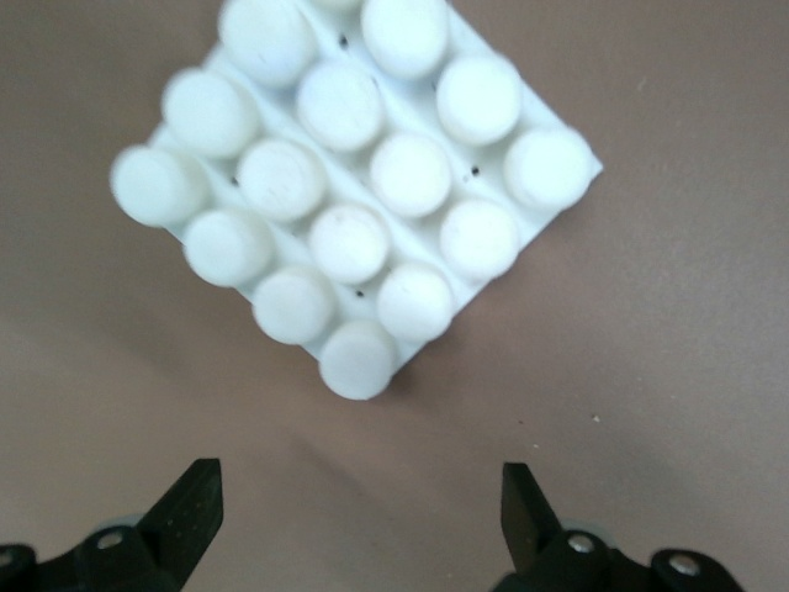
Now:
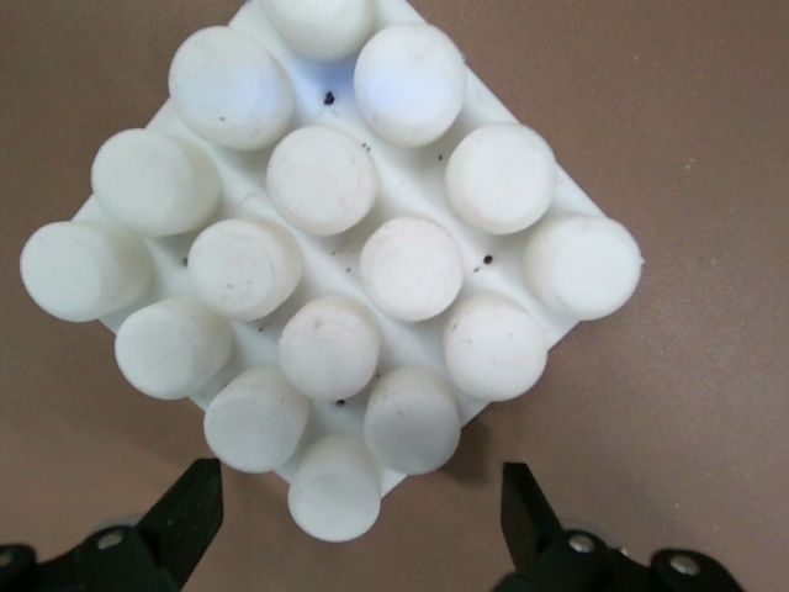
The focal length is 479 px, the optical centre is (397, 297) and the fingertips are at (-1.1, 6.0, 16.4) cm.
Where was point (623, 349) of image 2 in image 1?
[590, 245]
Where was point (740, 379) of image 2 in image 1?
[690, 268]
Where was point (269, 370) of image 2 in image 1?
[301, 266]
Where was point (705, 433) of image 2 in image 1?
[662, 316]
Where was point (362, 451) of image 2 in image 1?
[377, 329]
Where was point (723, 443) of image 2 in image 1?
[677, 325]
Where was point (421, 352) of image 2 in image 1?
[422, 248]
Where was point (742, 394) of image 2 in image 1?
[692, 281]
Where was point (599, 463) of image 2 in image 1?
[574, 343]
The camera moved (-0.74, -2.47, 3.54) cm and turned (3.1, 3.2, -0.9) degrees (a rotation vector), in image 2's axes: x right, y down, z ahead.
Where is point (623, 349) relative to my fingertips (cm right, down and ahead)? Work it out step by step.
In image 1: (590, 245)
Lens distortion: small
Corrected for the turn = (590, 245) rotated by (-3.1, -3.2, 0.9) degrees = (559, 275)
Disparity in y = 275 - 349 = -74 px
Pixels from centre = 275 - 297 = -22 px
Depth = (focal length * move down - pixels from centre * move ahead) / disparity = (479 * (-2.47) - (-22) * 3.54) / (-74) = (-1183.13 - (-77.88)) / (-74) = -1105.25 / (-74) = 14.9 cm
Right of the camera = (x - centre x) * depth / focal length = (623 - 397) * 14.9 / 479 = 7.0 cm
Down from the camera = (y - centre y) * depth / focal length = (349 - 297) * 14.9 / 479 = 1.6 cm
Offset = (right, down, depth) - fingertips = (7.0, 1.6, 14.9) - (-1.1, 6.0, 16.4) = (8.1, -4.4, -1.5) cm
Would the fingertips close on that exact spot? no
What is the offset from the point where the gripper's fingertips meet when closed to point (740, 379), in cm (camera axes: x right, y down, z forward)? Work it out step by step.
In image 1: (690, 268)
Lens distortion: small
Corrected for the turn = (690, 268) rotated by (-3.1, -3.2, 0.9) degrees = (654, 299)
Disparity in x = 654 - 740 = -86 px
Pixels from centre = 654 - 397 = 257 px
Depth = (focal length * move right - pixels from centre * move ahead) / disparity = (479 * (-0.74) - 257 * 3.54) / (-86) = (-354.46 - 909.78) / (-86) = -1264.24 / (-86) = 14.7 cm
Right of the camera ~ 10.7 cm
Down from the camera ~ 2.5 cm
Offset = (right, down, depth) - fingertips = (10.7, 2.5, 14.7) - (-1.1, 6.0, 16.4) = (11.8, -3.5, -1.7) cm
Would the fingertips close on that exact spot? no
